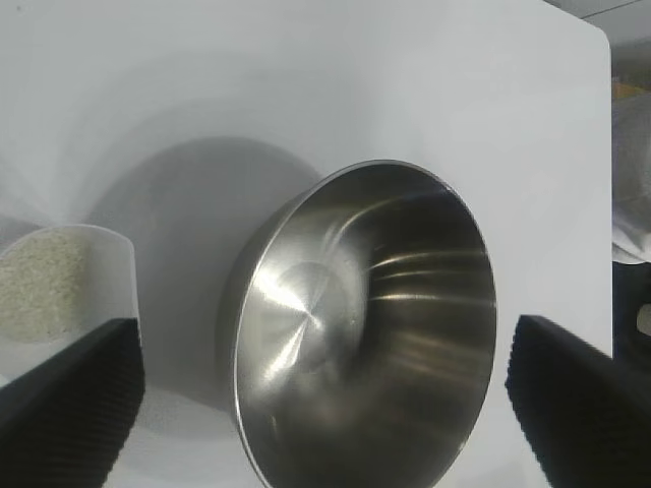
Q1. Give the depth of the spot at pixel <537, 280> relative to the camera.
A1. Depth: 25.5 inches.

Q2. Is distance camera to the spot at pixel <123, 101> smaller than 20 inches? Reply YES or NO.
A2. YES

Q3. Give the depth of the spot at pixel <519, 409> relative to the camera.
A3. Looks like 4.7 inches.

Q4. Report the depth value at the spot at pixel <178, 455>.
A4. About 13.9 inches.

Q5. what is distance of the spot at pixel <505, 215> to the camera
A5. Around 23.7 inches.

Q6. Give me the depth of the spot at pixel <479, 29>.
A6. 22.4 inches.

